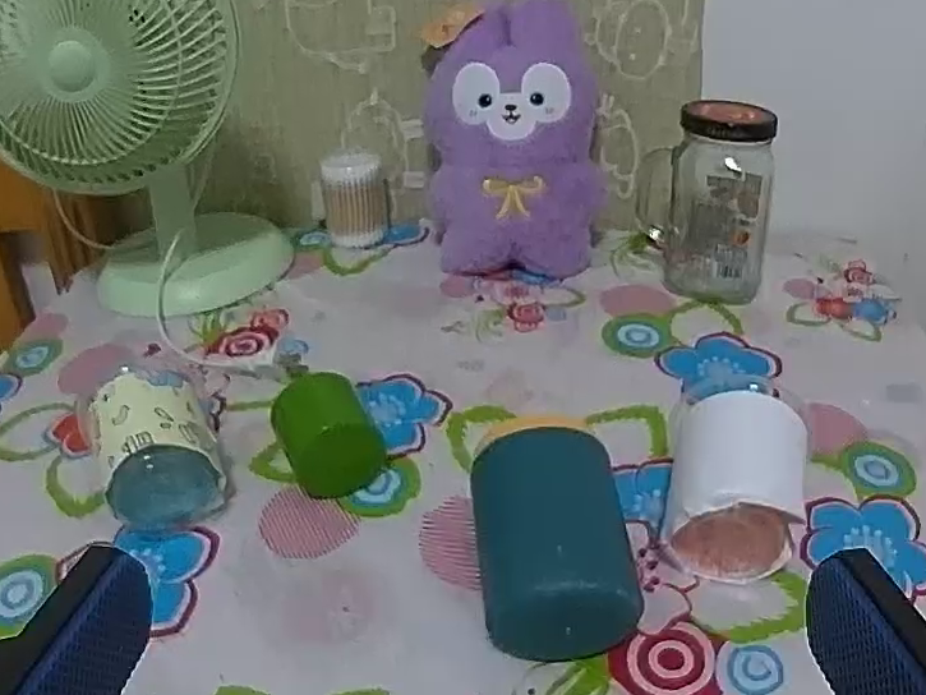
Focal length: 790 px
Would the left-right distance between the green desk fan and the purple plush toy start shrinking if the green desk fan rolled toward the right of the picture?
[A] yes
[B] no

[A] yes

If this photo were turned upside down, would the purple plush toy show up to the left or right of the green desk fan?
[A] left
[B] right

[A] left

